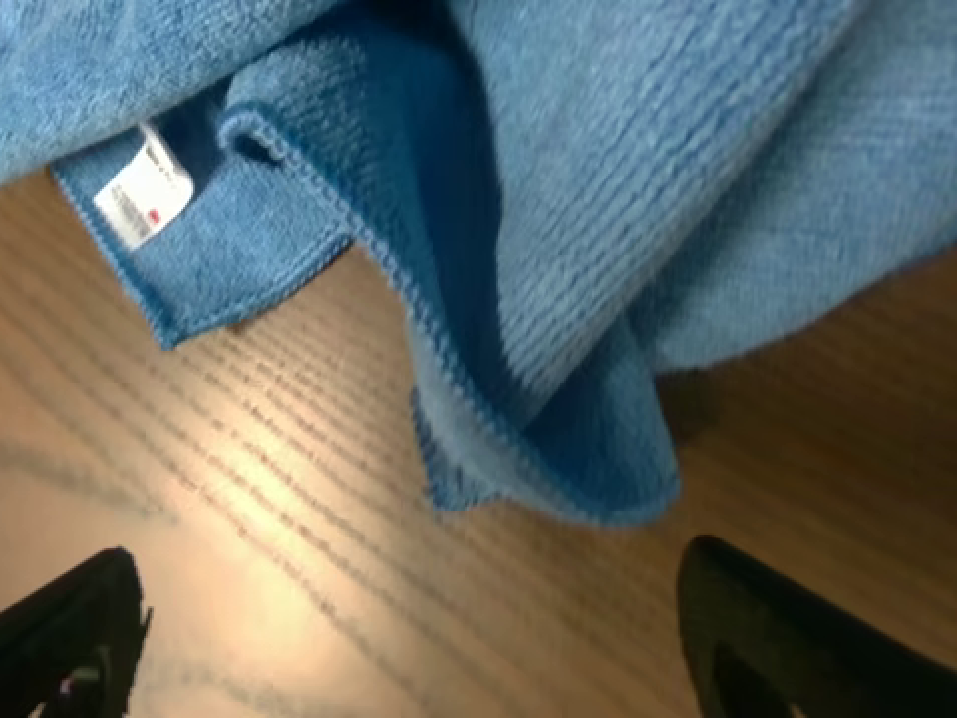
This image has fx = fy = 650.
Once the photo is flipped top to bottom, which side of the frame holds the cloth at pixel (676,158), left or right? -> right
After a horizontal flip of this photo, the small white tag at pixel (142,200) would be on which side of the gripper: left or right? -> right
